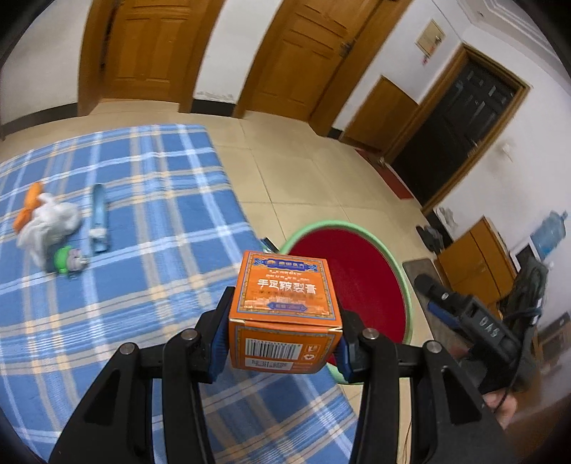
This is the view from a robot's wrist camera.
For this image, determine the depth of the spot at (176, 278).
A) 0.37 metres
B) 0.09 metres
C) 0.18 metres
Answer:
C) 0.18 metres
How far is the spot at (435, 155) from me, looking through this camera?
A) 1.94 metres
B) 1.00 metres
Answer:
A) 1.94 metres
What's the additional depth of the spot at (359, 159) compared with the spot at (392, 282)?
A) 1.74 metres
B) 3.08 metres
Answer:
A) 1.74 metres
What's the camera's distance to the spot at (314, 202)?
A) 2.15 metres
B) 1.30 metres
Answer:
B) 1.30 metres
Estimate the distance that separates the spot at (435, 155) and the spot at (392, 282).
A) 0.61 metres
B) 1.22 metres
C) 2.43 metres
Answer:
C) 2.43 metres
